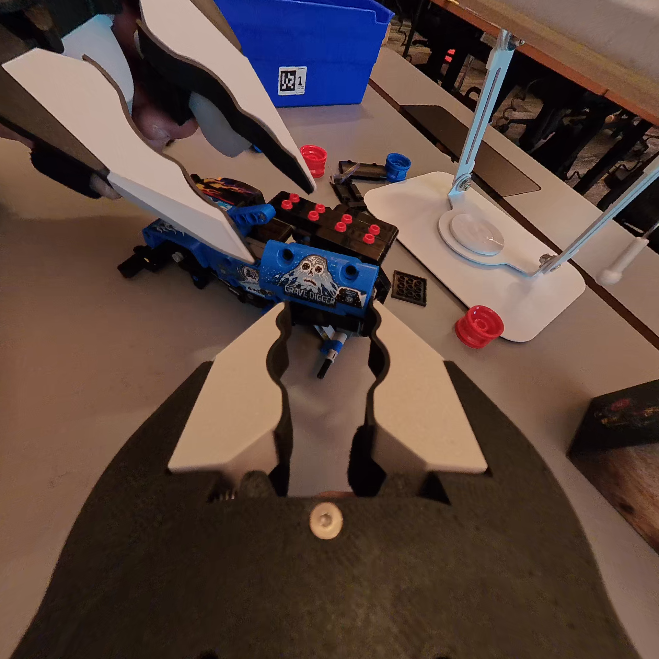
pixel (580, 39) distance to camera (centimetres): 15.9
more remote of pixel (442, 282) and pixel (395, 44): pixel (395, 44)
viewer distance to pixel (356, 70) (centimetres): 39.6
